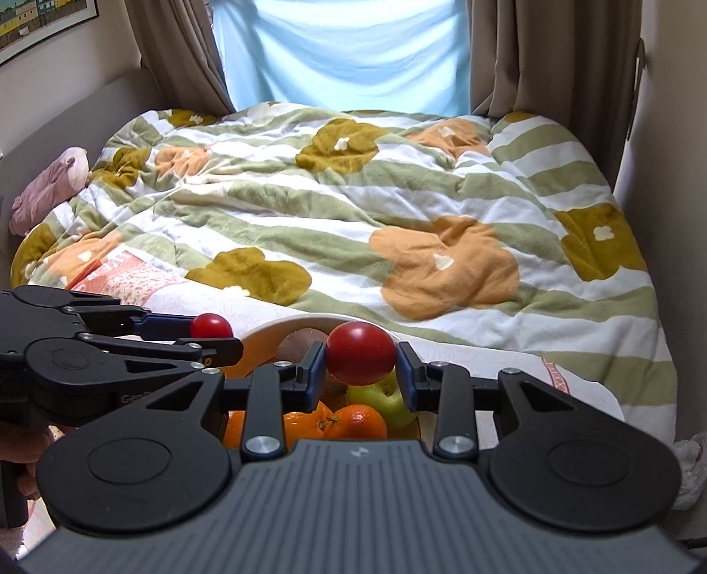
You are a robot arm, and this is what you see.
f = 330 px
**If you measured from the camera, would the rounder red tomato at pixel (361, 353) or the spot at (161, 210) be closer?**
The rounder red tomato at pixel (361, 353).

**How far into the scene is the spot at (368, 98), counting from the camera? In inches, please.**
Depth: 50.3 in.

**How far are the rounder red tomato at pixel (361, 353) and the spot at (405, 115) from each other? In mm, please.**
Just about 1132 mm.

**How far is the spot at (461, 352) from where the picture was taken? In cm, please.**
28.7 cm, roughly.

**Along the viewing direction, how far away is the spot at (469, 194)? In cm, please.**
About 67.2 cm from the camera.

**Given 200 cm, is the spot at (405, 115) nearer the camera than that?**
yes

